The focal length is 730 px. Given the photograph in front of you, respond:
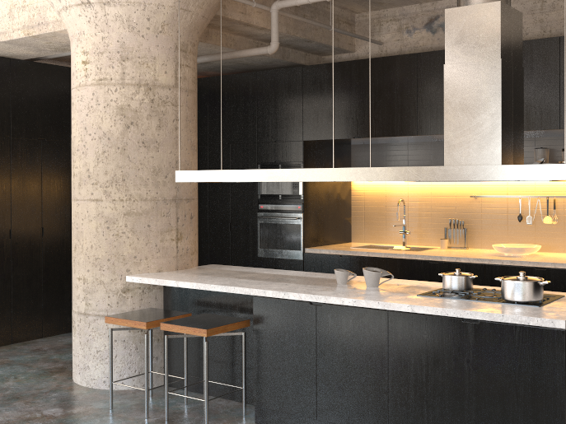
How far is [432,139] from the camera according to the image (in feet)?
26.3

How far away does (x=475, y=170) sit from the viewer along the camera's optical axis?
14.2 ft

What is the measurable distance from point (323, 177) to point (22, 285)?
4415mm

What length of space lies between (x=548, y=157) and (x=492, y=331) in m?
3.88

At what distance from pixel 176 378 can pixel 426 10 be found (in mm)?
5022

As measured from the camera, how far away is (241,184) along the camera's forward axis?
8.85 metres

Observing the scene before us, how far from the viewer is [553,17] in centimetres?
746

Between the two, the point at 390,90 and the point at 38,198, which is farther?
the point at 38,198

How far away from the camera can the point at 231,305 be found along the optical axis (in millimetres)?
5746

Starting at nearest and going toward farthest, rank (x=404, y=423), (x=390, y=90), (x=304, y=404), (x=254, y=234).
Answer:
1. (x=404, y=423)
2. (x=304, y=404)
3. (x=390, y=90)
4. (x=254, y=234)

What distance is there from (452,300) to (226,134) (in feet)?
16.4

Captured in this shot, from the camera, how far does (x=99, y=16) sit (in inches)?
237

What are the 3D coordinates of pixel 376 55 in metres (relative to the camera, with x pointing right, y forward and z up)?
(1.14, 8.80, 1.91)

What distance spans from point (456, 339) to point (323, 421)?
3.76ft

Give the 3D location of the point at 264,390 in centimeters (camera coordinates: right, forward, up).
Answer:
(-13, 512, -124)

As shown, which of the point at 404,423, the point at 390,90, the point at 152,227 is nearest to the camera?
the point at 404,423

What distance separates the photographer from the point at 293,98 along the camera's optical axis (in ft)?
27.3

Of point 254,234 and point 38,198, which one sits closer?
point 38,198

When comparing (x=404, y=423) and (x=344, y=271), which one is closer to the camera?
(x=404, y=423)

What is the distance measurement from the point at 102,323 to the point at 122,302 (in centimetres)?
25

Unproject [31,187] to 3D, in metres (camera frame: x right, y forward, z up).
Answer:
(-2.70, 8.10, 0.27)

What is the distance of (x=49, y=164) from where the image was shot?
8.27 meters

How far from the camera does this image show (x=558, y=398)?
386cm
